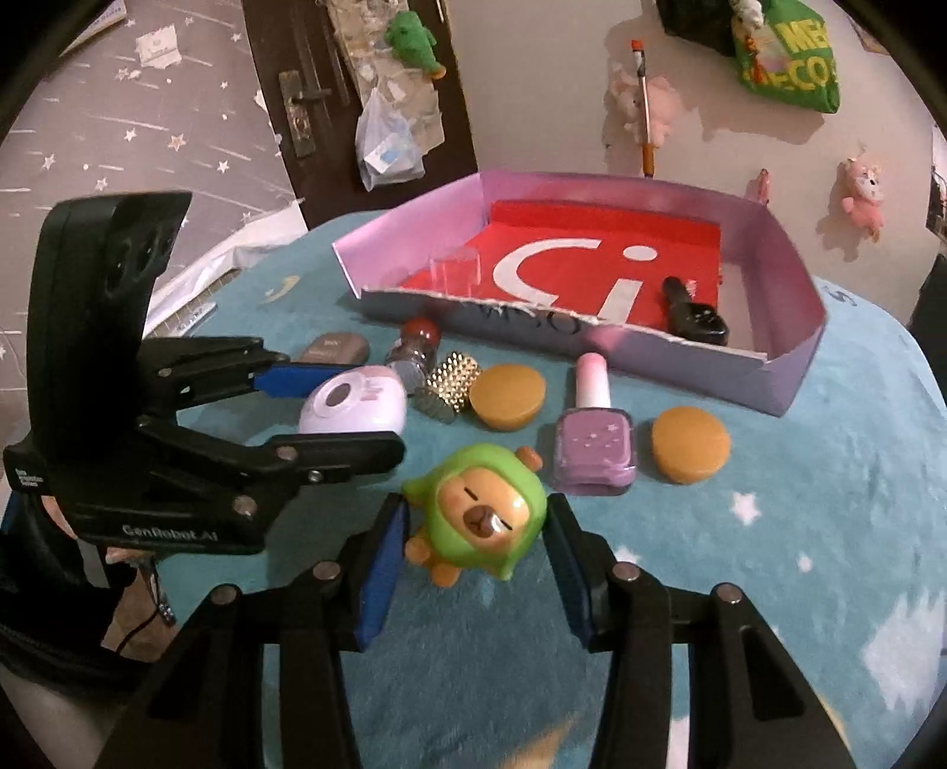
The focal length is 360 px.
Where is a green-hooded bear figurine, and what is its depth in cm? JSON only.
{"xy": [481, 503], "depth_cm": 9.6}
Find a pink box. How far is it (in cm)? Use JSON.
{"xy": [770, 305], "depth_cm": 19.2}
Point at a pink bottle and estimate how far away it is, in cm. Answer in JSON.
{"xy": [596, 460], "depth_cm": 13.6}
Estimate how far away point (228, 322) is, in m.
0.367
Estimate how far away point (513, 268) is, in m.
0.296
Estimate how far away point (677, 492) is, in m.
0.136
